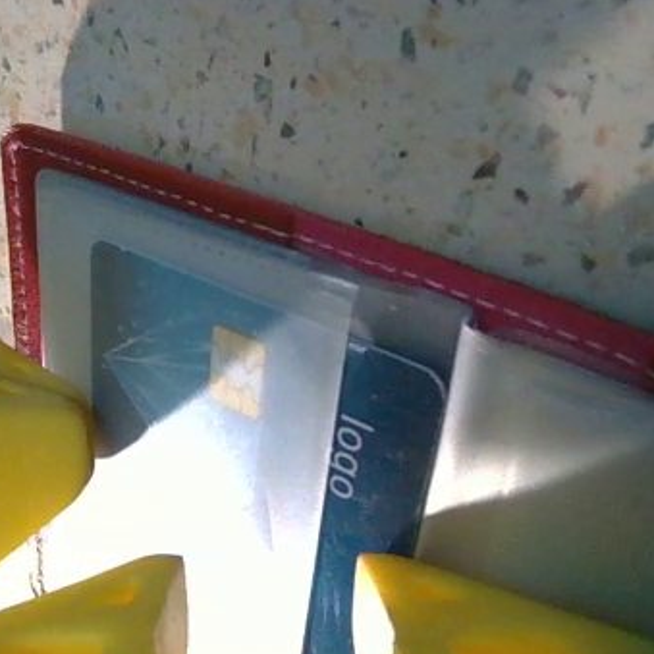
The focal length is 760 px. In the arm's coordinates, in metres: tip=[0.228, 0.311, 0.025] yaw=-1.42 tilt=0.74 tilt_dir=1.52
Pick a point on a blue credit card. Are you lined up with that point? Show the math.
Blue credit card: pixel (382, 442)
Where the gripper would land if lowered vertically: (322, 553)
Offset right in the picture ≈ 0.008 m
Offset up in the picture ≈ 0.020 m
Picture right, in the arm's axes = (cos(yaw), sin(yaw)) = (cos(-1.42), sin(-1.42)) = (0.150, -0.989)
Picture up, in the arm's axes = (-sin(yaw), cos(yaw)) = (0.989, 0.150)
Move = offset right × picture right + offset up × picture up = 0.008 × (0.150, -0.989) + 0.020 × (0.989, 0.150) = (0.021, -0.005) m
Target = tip + move = (0.228, 0.311) + (0.021, -0.005) = (0.249, 0.306) m
Distance to move = √(0.021² + (-0.005)²) = 0.022 m
Lined up (within 0.02 m)? 0.022 ≥ 0.02, so no
